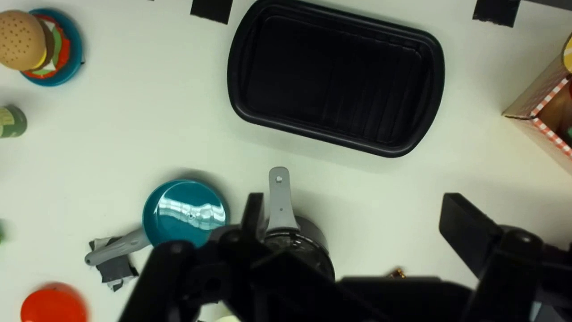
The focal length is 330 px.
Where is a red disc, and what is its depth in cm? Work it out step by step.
Location: (53, 304)
Edge pixels: (22, 305), (82, 305)
Apparent size = 82 − 22 = 60 px
Physical size ≈ 8.5 cm
Depth = focal length × physical size / apparent size = 330 × 8.5 / 60 = 46.8 cm
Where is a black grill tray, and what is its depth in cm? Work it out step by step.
Location: (334, 81)
Edge pixels: (230, 49), (440, 103)
Apparent size = √((440 − 230)² + (103 − 49)²) = 217 px
Physical size ≈ 25.9 cm
Depth = focal length × physical size / apparent size = 330 × 25.9 / 217 = 39.4 cm
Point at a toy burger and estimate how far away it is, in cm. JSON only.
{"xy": [26, 40], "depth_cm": 37.7}
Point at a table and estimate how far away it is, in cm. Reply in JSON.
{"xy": [134, 147], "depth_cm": 44.5}
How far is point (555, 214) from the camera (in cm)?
42.5
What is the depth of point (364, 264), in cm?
44.8
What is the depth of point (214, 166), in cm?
44.2
